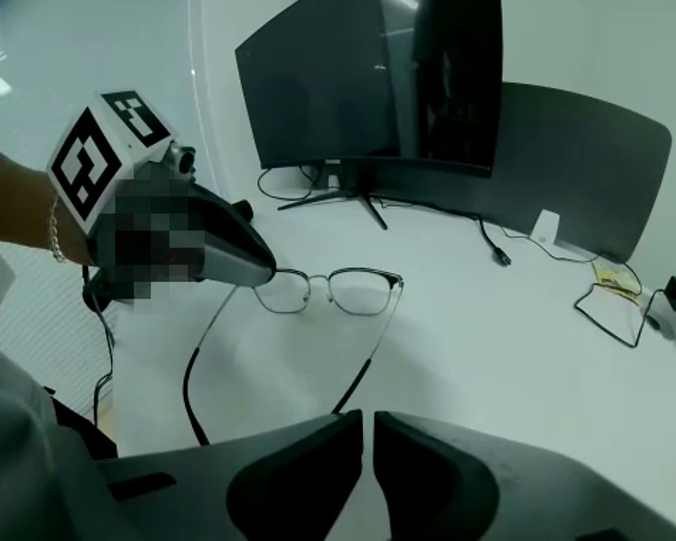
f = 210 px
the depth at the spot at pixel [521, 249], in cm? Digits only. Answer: 27.8
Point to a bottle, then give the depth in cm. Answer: no bottle in this image
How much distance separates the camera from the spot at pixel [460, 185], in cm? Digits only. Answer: 38.2
